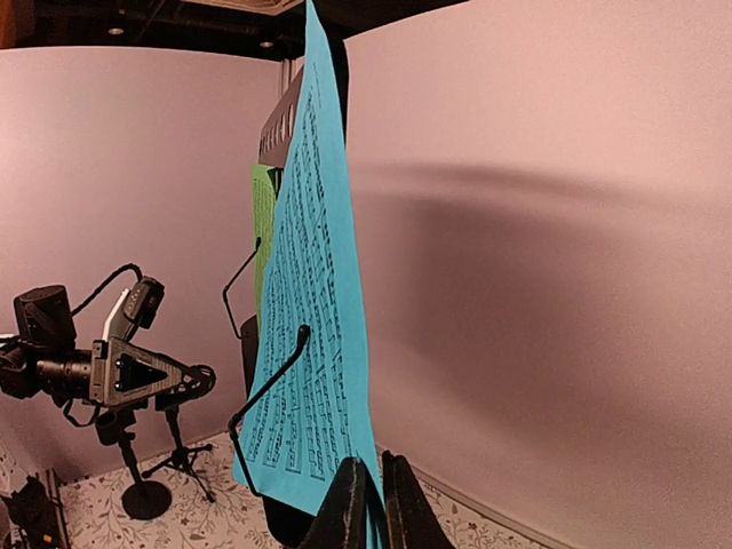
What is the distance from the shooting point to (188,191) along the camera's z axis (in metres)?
0.812

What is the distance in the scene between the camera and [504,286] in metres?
0.601

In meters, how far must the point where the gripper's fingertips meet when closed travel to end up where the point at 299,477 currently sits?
0.134

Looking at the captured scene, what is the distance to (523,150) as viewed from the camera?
53.9cm

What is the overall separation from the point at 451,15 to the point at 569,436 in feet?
2.430

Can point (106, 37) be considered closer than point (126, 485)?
No

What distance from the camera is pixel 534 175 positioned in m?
0.534

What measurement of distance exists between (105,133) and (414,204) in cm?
65.6

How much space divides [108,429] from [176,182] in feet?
1.767

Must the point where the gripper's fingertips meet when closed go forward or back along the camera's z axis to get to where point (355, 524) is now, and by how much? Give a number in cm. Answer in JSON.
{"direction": "back", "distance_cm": 2.9}

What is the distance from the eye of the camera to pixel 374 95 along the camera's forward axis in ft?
2.417

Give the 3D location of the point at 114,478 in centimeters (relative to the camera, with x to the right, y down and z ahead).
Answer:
(-57.3, 46.8, 66.9)

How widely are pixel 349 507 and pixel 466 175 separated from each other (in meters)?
0.615

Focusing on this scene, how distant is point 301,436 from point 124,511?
71.2cm

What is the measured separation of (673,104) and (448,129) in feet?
1.211

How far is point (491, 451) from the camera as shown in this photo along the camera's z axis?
654 millimetres

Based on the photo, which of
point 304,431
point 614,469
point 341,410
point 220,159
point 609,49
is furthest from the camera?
point 220,159

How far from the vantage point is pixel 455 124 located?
61.7cm

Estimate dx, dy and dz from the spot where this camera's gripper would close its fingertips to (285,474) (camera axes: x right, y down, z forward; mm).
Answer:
(-52, 72, 122)

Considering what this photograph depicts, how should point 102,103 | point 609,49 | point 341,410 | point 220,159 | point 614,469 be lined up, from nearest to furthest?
point 341,410 < point 609,49 < point 614,469 < point 102,103 < point 220,159

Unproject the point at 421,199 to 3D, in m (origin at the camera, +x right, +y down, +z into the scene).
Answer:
(0.098, -0.132, 0.697)

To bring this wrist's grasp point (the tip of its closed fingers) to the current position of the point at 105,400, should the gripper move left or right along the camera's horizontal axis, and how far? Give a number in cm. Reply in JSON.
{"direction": "left", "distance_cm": 24.0}

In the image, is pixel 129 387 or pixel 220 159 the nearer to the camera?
pixel 129 387

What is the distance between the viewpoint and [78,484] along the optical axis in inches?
24.43

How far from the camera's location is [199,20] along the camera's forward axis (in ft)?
9.778

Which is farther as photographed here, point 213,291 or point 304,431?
point 213,291

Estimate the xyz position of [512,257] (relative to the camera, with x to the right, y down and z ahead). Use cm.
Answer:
(22.9, -2.2, 58.4)
